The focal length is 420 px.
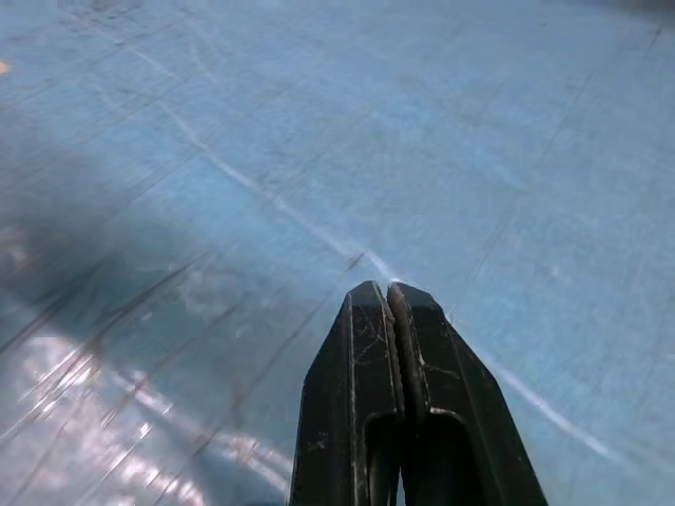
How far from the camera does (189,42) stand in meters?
0.22

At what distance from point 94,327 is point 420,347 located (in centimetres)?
10.4

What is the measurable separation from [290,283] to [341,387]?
78 mm

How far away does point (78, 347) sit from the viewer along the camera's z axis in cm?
12.2

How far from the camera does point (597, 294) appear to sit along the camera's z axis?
5.65 inches

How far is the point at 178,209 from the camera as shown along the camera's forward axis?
0.509 feet

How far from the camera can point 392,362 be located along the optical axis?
0.222 feet

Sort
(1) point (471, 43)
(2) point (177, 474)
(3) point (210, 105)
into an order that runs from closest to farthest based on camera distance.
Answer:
1. (2) point (177, 474)
2. (3) point (210, 105)
3. (1) point (471, 43)

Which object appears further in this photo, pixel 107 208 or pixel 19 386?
pixel 107 208

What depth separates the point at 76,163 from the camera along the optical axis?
0.16 meters

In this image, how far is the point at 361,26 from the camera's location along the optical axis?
0.774ft

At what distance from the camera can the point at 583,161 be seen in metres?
0.18

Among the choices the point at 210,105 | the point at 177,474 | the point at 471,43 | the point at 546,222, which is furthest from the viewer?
the point at 471,43

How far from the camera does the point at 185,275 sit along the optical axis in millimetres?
139

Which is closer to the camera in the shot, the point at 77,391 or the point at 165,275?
the point at 77,391

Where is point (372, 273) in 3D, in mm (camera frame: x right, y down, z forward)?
(14, 6, 143)

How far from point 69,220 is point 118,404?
0.07m

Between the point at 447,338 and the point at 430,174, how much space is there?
11.3cm

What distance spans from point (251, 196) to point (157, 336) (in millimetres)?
63

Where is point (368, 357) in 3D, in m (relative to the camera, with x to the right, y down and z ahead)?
(0.006, 0.017, 0.067)

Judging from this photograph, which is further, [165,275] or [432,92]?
[432,92]

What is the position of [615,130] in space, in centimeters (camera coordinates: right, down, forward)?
(13.4, -6.0, 19.6)
